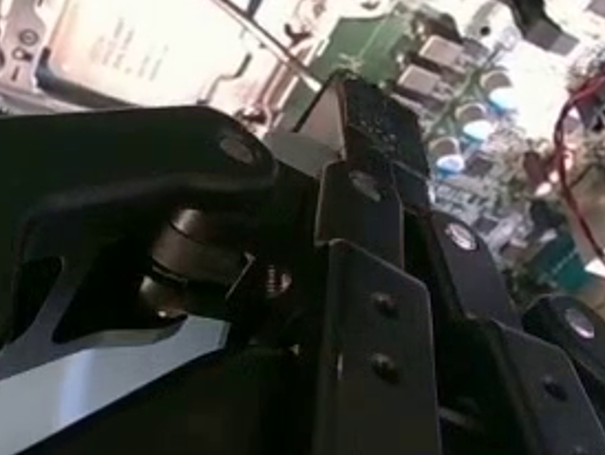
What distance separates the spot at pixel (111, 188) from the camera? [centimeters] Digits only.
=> 9.8
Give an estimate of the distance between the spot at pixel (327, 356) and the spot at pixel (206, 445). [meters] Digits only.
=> 0.014
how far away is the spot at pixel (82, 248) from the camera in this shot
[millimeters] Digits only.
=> 100
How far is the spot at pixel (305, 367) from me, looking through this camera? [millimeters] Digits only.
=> 84
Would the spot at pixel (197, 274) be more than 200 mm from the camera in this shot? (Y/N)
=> N.
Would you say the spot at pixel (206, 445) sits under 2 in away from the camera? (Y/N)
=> N.
